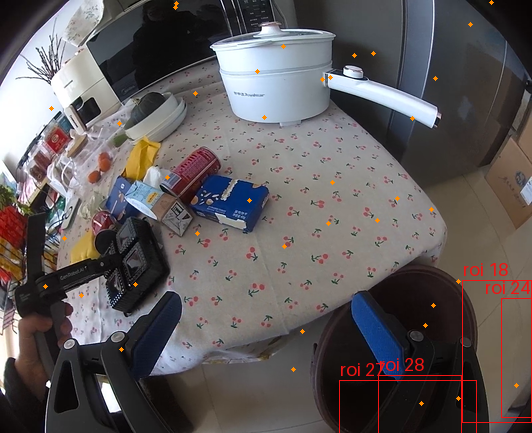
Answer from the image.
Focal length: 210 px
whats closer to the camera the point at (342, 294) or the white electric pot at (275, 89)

The point at (342, 294)

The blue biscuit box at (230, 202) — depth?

About 24.4cm

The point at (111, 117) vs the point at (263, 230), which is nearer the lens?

The point at (263, 230)

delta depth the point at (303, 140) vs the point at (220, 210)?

About 8.0cm

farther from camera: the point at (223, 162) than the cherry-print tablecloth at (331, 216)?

Yep

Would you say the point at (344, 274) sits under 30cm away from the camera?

Yep

